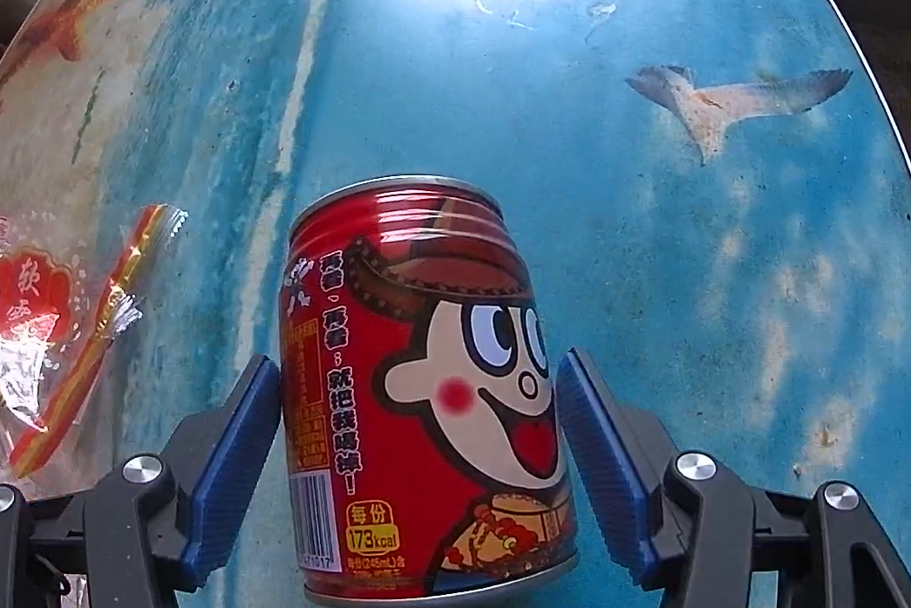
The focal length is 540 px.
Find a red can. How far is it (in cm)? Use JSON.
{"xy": [423, 440], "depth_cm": 9.7}
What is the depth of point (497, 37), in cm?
22.0
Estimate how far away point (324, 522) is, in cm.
9.7
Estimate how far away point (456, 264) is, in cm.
11.1
